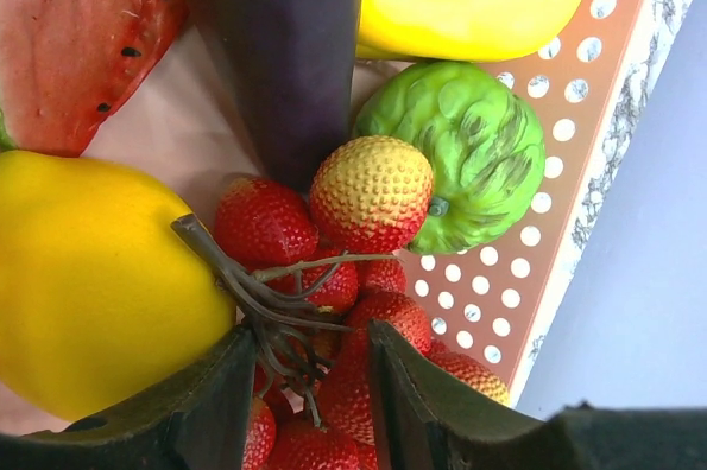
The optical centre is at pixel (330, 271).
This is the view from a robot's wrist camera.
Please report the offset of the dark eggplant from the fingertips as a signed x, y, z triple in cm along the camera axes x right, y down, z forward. (-0.6, -7.3, -4.2)
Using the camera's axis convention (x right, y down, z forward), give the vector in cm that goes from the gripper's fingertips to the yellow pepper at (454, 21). (4.5, -9.9, -0.3)
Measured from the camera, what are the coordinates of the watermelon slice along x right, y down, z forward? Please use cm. (-6.9, -5.2, 11.2)
